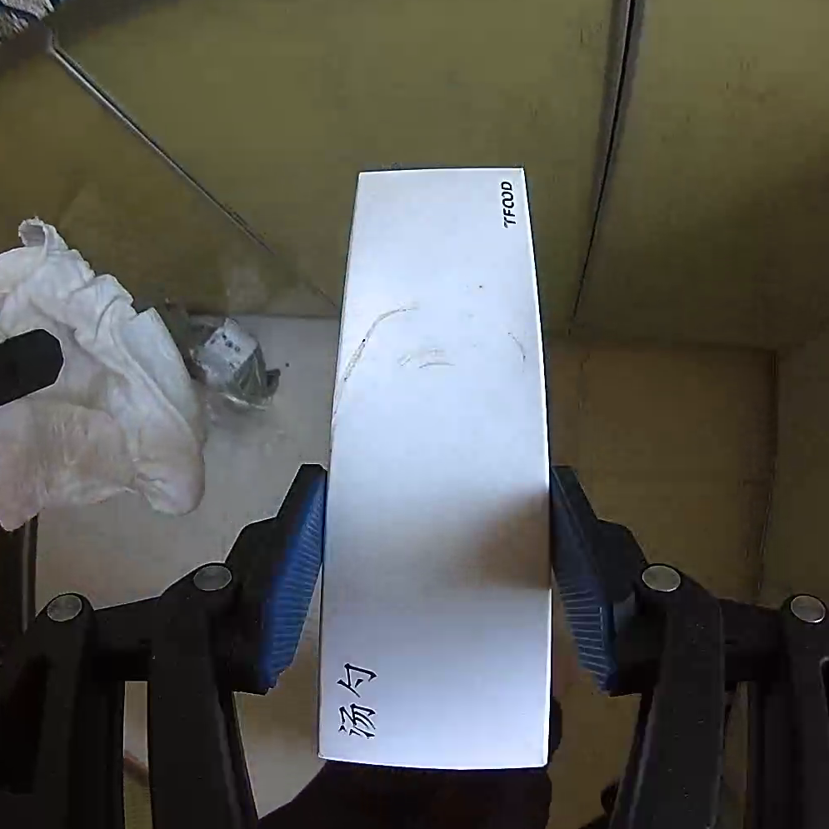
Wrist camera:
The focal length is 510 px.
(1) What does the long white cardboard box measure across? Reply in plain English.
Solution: The long white cardboard box: about 0.047 metres.
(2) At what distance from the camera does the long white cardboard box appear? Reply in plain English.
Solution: It's 0.099 metres away.
